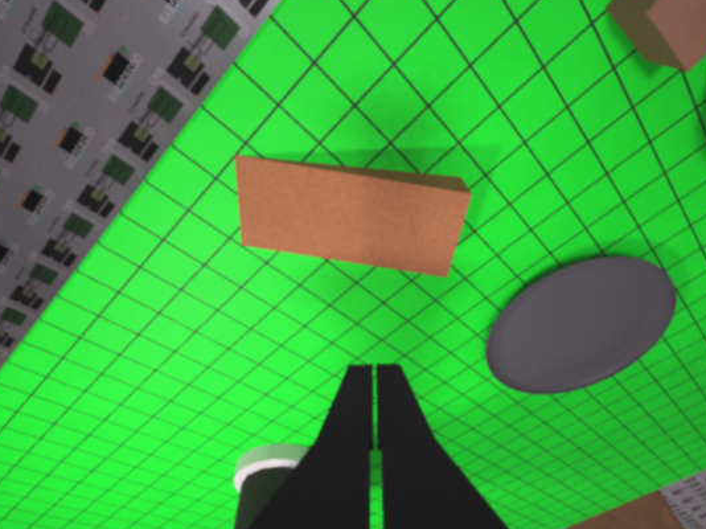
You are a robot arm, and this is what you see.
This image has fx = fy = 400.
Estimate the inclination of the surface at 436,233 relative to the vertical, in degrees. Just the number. 80
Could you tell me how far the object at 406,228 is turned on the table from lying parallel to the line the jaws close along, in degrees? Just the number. 8
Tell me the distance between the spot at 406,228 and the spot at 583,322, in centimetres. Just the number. 19.6
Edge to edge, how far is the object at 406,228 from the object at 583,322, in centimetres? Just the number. 6.9
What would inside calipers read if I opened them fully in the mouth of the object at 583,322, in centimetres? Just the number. 15.9
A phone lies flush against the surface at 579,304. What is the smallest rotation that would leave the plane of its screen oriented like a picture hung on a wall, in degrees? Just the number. 90
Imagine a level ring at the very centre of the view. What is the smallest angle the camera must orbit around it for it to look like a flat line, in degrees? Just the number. 55
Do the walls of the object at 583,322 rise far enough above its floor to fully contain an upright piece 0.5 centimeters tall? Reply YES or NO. YES
